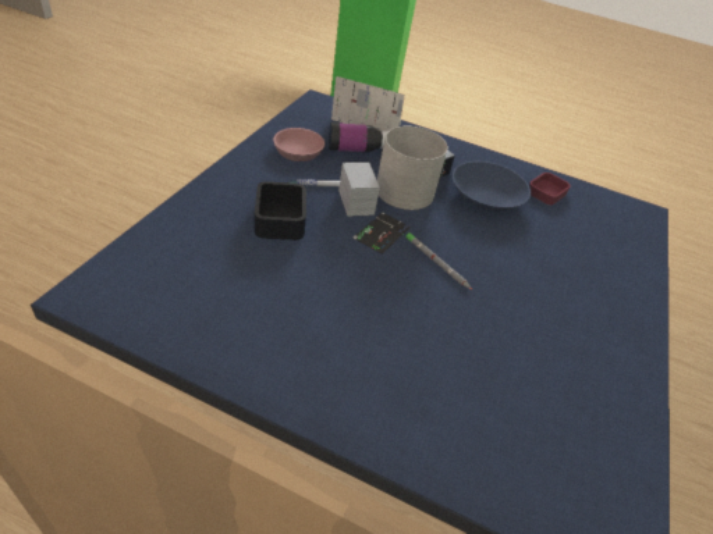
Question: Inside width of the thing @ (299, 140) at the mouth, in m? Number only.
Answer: 0.084

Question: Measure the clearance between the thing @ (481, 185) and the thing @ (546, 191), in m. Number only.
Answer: 0.022

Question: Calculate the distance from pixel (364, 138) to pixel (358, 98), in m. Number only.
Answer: 0.110

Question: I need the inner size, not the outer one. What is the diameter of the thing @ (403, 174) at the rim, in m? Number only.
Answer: 0.098

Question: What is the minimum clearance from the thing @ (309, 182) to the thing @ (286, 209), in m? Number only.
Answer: 0.043

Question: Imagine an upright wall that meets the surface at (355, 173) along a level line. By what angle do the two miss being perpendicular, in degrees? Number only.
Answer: 1

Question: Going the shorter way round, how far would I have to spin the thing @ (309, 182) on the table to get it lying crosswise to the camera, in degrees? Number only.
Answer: 8

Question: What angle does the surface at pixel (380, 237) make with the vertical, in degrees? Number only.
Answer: 90

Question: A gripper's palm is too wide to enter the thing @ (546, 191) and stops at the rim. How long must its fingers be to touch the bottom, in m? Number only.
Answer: 0.015

